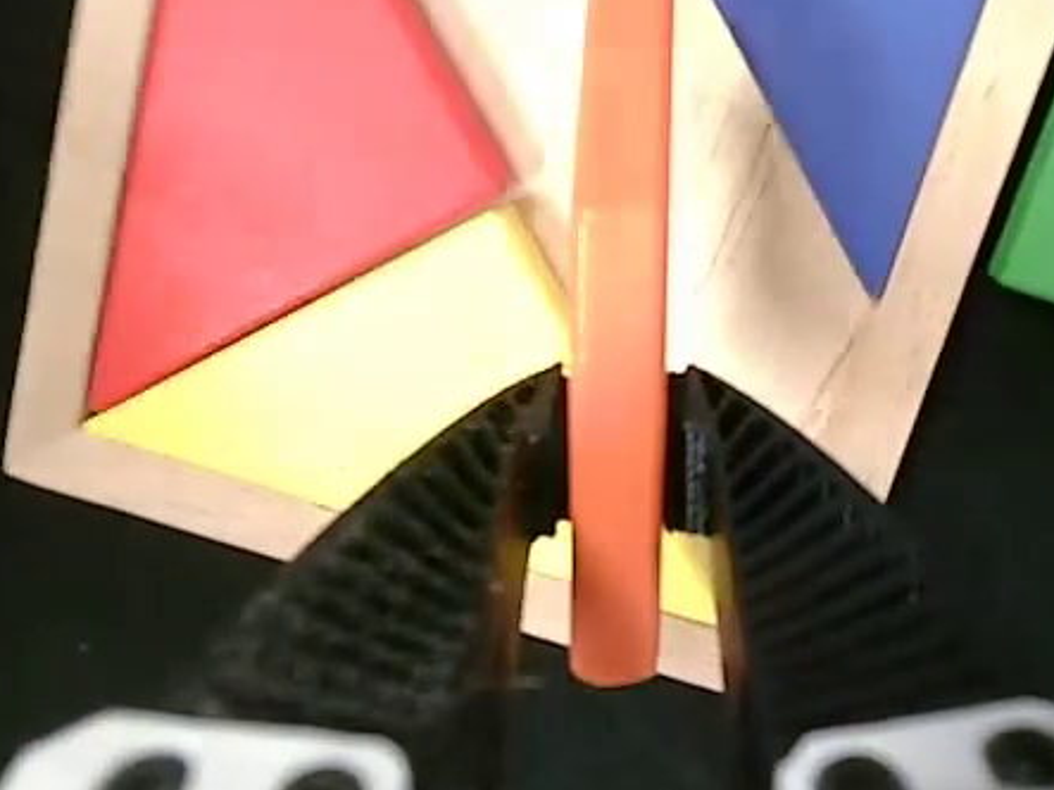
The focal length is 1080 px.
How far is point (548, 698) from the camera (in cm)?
17.0
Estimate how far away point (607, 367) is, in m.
0.113
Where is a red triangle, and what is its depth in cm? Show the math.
Location: (270, 86)
Opposite edges: (146, 55), (480, 116)
Size in pixels = √((480 - 146)² + (116 - 55)²) = 340 px
Real size ≈ 4.6 cm
Distance from the camera = focal length · real size / size in pixels = 1080 · 4.6 / 340 = 14.6 cm
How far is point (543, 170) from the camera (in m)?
0.152
